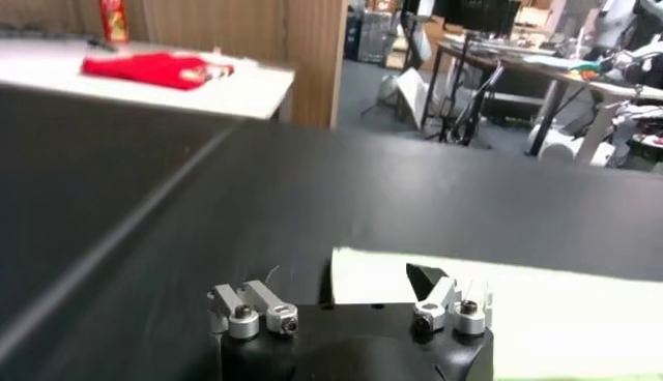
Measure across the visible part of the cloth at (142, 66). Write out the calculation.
Physical size ≈ 25.9 cm
Endpoints: (84, 59), (209, 75)
Apparent size = √((209 − 84)² + (75 − 59)²) = 126 px
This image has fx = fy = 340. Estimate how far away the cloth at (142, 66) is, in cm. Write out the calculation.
Depth = focal length × physical size / apparent size = 340 × 25.9 / 126 = 69.9 cm
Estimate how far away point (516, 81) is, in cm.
355.7
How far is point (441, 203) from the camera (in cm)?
40.8
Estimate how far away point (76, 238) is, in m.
0.285
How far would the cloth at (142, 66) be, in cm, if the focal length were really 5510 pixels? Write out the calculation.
Depth = focal length × physical size / apparent size = 5510 × 25.9 / 126 = 1132.6 cm
